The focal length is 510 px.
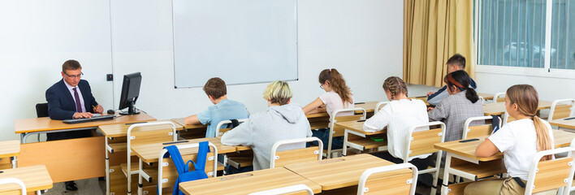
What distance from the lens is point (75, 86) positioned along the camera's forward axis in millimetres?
4602

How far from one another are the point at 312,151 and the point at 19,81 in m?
3.61

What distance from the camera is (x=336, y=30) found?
7.16 m

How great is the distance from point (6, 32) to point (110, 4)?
1.06 m

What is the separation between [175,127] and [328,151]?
52.6 inches

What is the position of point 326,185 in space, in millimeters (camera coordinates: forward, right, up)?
(2309, 180, -402)

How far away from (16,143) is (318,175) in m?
2.04

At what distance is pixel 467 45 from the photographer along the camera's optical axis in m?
6.70

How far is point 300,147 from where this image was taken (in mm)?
3260

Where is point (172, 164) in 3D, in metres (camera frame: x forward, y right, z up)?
(2.95, -0.67, -0.39)

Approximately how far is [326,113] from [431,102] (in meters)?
1.05

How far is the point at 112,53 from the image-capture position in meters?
5.59

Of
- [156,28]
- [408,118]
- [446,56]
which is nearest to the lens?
[408,118]

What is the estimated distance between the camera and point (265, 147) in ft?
10.4

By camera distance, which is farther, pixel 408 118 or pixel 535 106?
pixel 408 118

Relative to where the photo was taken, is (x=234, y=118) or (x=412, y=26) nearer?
(x=234, y=118)

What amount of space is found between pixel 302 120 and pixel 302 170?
79 cm

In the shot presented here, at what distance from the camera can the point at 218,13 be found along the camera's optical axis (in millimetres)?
6172

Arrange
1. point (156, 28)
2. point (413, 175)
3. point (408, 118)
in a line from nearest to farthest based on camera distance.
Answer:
1. point (413, 175)
2. point (408, 118)
3. point (156, 28)

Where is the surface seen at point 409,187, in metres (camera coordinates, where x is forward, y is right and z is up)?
(2.44, 0.59, -0.43)

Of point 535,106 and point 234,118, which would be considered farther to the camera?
point 234,118

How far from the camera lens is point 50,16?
5219mm

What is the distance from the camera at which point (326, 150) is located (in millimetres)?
4539
